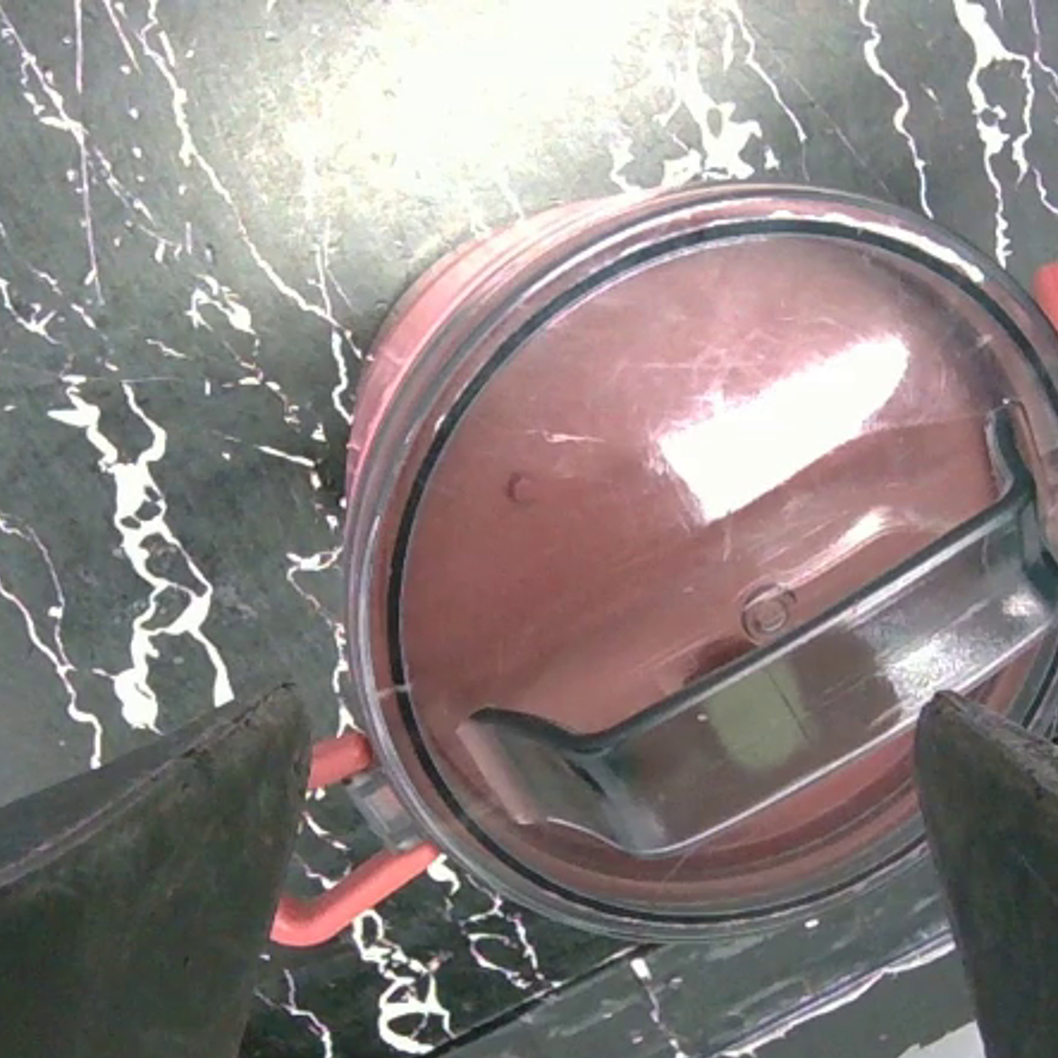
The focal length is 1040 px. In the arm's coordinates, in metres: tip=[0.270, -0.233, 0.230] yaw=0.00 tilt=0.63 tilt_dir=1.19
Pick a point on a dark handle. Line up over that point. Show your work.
Dark handle: at (753, 698)
Spot straight below the gripper: (564, 638)
Gap right in the image ≈ 0.023 m
Gap up in the image ≈ -0.001 m
Image right, in the arm's axes = (cos(yaw), sin(yaw)) = (cos(0.00), sin(0.00)) = (1.000, 0.000)
Image up, in the arm's axes = (-sin(yaw), cos(yaw)) = (0.000, 1.000)
Move = gap right × image right + gap up × image up = 0.023 × (1.000, 0.000) + (-0.001) × (0.000, 1.000) = (0.023, -0.001) m
Target = tip + move = (0.270, -0.233) + (0.023, -0.001) = (0.293, -0.234) m
Distance to move = √(0.023² + (-0.001)²) = 0.023 m
Lined up to begin with (within 0.02 m)? 0.023 ≥ 0.02, so no
